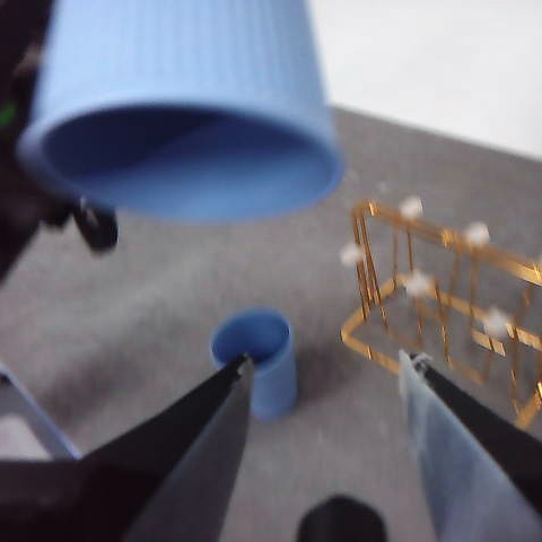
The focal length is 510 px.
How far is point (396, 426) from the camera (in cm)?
52.5
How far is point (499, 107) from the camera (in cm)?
83.0
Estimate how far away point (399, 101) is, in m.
0.956
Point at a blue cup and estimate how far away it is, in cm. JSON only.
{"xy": [256, 332], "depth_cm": 54.3}
